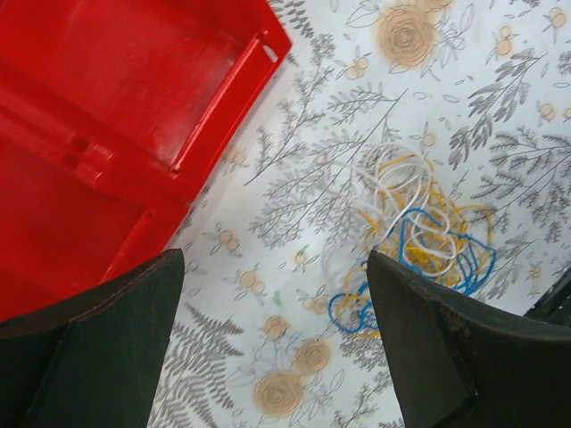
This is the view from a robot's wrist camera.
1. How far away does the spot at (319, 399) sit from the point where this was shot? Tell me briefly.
From the viewpoint of this photo, the spot at (319, 399) is 28.3 cm away.
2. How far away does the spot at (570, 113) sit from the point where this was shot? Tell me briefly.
From the viewpoint of this photo, the spot at (570, 113) is 27.3 cm away.
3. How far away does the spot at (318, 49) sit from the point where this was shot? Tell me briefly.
From the viewpoint of this photo, the spot at (318, 49) is 24.7 cm away.
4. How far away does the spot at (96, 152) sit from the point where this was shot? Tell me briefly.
From the viewpoint of this photo, the spot at (96, 152) is 16.7 cm away.
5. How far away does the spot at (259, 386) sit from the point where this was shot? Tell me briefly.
From the viewpoint of this photo, the spot at (259, 386) is 27.6 cm away.
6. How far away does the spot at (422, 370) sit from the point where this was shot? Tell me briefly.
From the viewpoint of this photo, the spot at (422, 370) is 9.2 cm away.
